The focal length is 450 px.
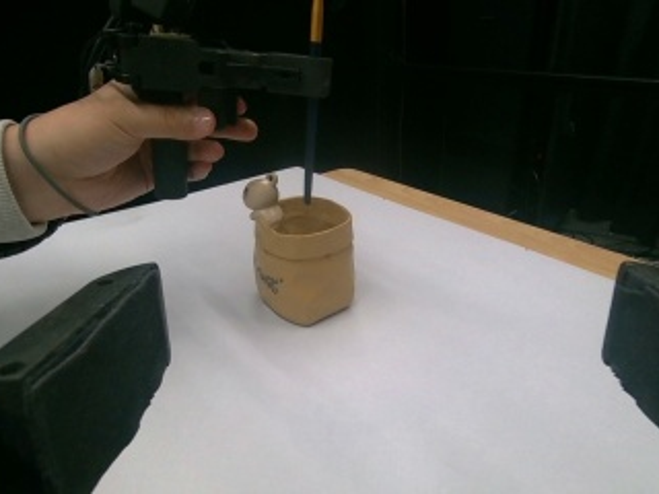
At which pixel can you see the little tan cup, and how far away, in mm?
(305, 264), 317 mm

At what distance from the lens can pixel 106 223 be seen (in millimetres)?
535

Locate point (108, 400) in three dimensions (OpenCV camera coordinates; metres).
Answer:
(-0.034, 0.023, 0.069)

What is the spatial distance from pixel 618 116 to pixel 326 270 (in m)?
1.927

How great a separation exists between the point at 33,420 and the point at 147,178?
1.012ft

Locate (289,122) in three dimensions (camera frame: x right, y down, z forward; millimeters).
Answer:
(-109, -344, 1240)

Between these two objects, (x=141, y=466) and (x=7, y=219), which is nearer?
(x=141, y=466)

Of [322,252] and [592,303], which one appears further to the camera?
[592,303]

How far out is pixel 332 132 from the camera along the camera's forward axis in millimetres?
1387

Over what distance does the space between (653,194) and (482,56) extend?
976 mm

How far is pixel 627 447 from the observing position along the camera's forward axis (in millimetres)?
233

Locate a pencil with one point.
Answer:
(309, 155)

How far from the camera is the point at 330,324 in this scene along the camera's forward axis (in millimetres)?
342

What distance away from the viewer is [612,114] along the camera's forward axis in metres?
1.762

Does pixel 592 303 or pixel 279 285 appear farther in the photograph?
pixel 592 303

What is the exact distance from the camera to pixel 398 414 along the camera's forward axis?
0.261 meters

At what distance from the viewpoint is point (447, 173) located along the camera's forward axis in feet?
5.205

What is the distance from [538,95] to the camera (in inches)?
57.70

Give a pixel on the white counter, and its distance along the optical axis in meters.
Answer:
(482,348), 0.310 meters

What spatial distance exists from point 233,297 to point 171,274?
0.078 meters
